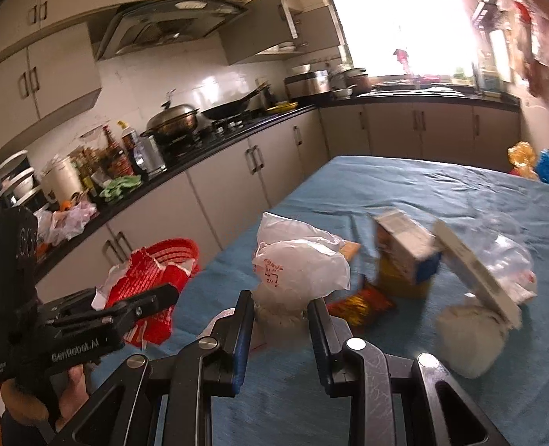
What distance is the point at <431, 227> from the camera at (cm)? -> 28.6
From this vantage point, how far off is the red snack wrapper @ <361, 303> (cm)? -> 18.7
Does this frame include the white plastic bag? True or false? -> true
